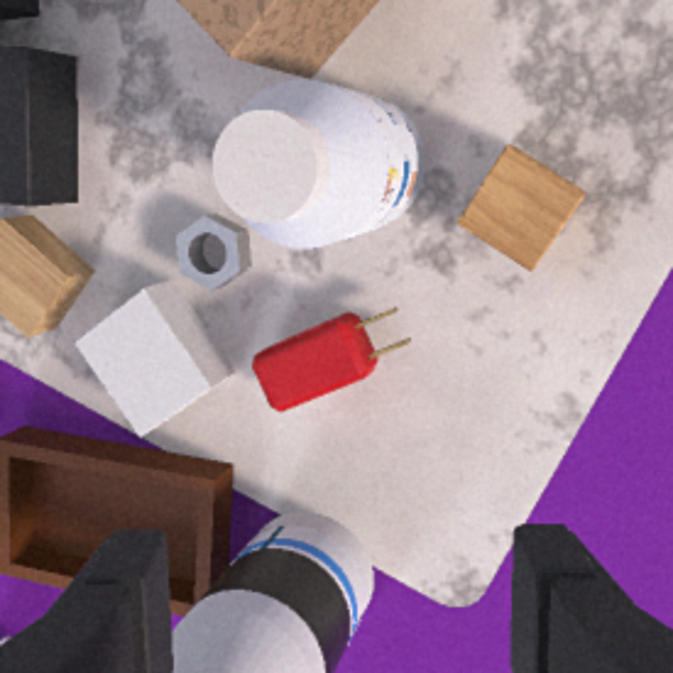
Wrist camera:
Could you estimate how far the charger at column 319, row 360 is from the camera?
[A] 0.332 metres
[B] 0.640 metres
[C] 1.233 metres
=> A
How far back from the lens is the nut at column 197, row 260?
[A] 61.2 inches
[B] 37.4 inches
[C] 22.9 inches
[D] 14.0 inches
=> D
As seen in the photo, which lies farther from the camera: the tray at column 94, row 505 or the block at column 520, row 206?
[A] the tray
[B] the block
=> A
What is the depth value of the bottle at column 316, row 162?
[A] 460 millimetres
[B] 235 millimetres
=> B
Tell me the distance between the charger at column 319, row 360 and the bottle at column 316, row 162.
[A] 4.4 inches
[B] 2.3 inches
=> A
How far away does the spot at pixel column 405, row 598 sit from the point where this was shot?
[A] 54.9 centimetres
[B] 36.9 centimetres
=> B
